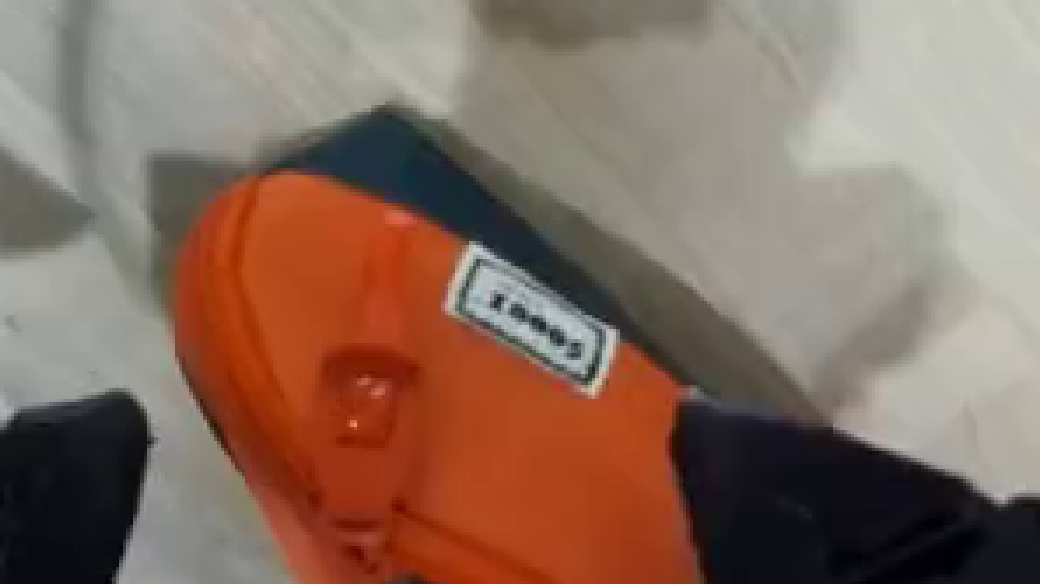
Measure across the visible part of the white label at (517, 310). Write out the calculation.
True size ≈ 3.6 cm
Edges: (456, 275), (608, 363)
Size in the image = √((608 - 456)² + (363 - 275)²) = 176 px
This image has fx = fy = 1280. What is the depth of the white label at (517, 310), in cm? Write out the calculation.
Distance from the camera = focal length · true size / size in the image = 1280 · 3.6 / 176 = 26.2 cm
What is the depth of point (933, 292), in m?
0.298
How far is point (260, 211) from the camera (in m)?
0.257
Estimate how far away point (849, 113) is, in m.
0.282
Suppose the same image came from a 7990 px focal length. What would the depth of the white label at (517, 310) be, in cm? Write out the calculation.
Distance from the camera = focal length · true size / size in the image = 7990 · 3.6 / 176 = 163.4 cm
